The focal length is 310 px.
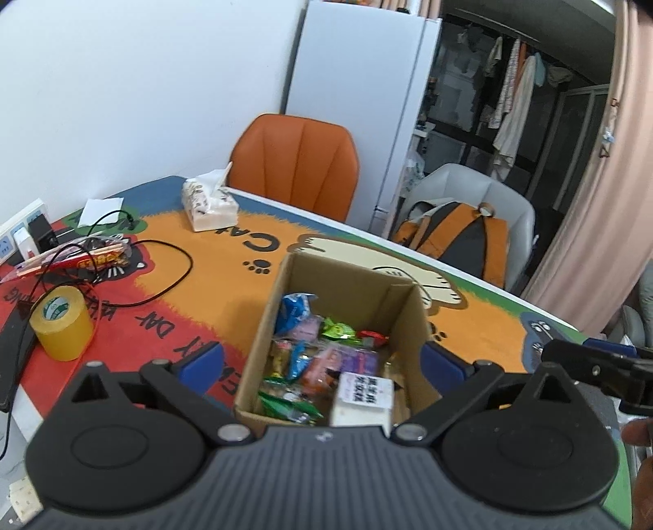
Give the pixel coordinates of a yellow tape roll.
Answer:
[61,322]

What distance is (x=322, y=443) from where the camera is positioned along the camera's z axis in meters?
0.056

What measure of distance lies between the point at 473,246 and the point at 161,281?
0.814 m

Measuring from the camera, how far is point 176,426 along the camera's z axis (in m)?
0.056

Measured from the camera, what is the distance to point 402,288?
1.145 ft

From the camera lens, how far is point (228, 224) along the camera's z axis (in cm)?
55.8

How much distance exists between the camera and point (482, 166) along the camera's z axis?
9.330ft

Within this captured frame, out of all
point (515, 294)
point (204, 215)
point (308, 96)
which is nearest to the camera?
point (204, 215)

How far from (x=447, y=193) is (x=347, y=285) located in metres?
0.791

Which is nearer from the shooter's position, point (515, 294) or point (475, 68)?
point (515, 294)

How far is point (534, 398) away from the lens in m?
0.064

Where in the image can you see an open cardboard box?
[339,281]

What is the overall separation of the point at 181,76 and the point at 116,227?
1.540ft

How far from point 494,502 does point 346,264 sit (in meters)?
0.312

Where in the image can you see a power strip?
(6, 245)

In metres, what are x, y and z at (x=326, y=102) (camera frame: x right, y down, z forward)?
(0.012, -0.672, 1.080)

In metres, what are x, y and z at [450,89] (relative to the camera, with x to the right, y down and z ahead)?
(1.365, -1.955, 2.639)

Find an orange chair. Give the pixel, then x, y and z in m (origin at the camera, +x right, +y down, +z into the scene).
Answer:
(298,163), at (-0.096, -0.413, 1.111)

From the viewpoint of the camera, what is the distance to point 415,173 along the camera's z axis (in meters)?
1.726

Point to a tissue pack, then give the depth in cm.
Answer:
(208, 204), 51.3 cm

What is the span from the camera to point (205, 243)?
505 mm

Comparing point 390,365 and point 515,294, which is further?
point 515,294

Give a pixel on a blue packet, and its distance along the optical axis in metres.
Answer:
(296, 310), 0.328 metres
